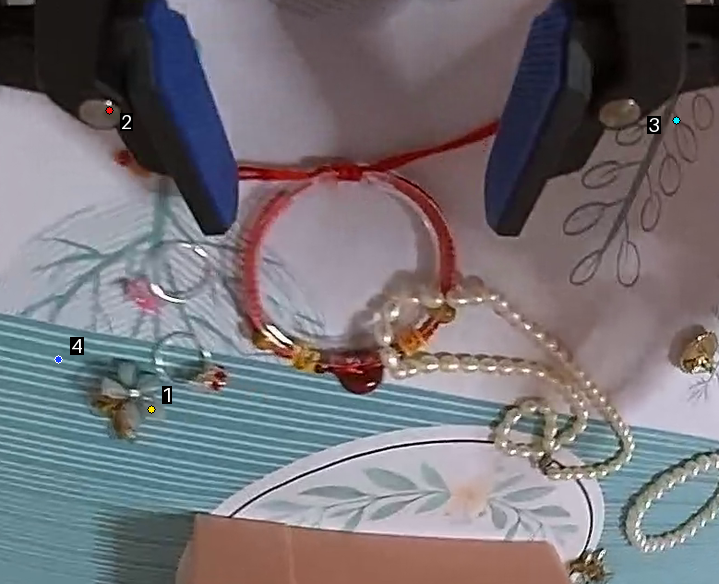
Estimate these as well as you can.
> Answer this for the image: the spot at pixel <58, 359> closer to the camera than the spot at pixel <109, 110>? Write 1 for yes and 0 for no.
0
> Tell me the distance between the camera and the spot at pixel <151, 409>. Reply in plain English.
The estimated depth of the spot at pixel <151, 409> from the camera is 16.6 cm.
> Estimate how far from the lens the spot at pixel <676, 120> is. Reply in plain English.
The camera is separated from the spot at pixel <676, 120> by 14.8 cm.
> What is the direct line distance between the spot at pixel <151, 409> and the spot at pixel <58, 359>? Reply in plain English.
distance from the spot at pixel <151, 409> to the spot at pixel <58, 359> is roughly 3.4 cm
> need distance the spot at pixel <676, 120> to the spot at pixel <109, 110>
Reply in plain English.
Between the spot at pixel <676, 120> and the spot at pixel <109, 110>, the distance is 15.3 cm.
